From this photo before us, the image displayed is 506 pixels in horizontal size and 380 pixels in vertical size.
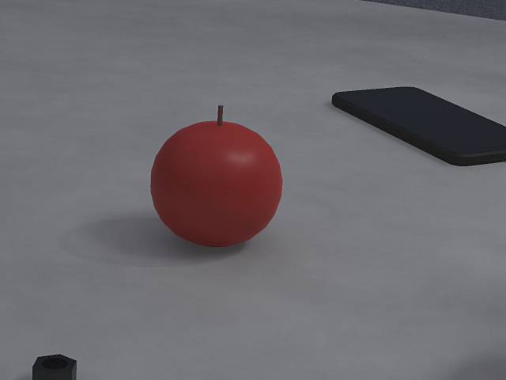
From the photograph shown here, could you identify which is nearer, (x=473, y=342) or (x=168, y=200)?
(x=473, y=342)

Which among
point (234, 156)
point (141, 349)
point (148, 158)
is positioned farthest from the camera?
point (148, 158)

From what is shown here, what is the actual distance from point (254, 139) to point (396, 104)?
0.293 metres

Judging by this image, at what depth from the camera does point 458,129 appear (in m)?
0.930

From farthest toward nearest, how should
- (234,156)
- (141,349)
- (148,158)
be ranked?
(148,158) → (234,156) → (141,349)

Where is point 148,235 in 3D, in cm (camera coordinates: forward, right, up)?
(73.2, -5.5, -2.4)

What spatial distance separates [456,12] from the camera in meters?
3.666

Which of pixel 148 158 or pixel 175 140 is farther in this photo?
pixel 148 158

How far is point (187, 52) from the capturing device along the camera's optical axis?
1125mm

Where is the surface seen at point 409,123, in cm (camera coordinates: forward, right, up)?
(93.8, 10.4, 4.5)

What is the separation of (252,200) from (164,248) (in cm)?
5.6

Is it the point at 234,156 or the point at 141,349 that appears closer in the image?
the point at 141,349

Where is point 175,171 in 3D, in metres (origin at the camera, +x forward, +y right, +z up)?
(0.694, -0.038, 0.009)

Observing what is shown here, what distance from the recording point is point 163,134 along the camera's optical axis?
905 mm

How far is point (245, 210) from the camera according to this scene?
694mm

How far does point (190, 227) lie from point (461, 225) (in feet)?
0.545

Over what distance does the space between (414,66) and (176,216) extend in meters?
0.476

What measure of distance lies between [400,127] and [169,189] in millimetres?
272

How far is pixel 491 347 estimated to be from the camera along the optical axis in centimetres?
62.7

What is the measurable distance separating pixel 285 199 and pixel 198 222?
0.116 metres

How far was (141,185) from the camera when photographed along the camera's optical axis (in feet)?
2.648

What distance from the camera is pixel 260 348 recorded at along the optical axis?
61.0cm

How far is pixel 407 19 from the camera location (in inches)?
51.36
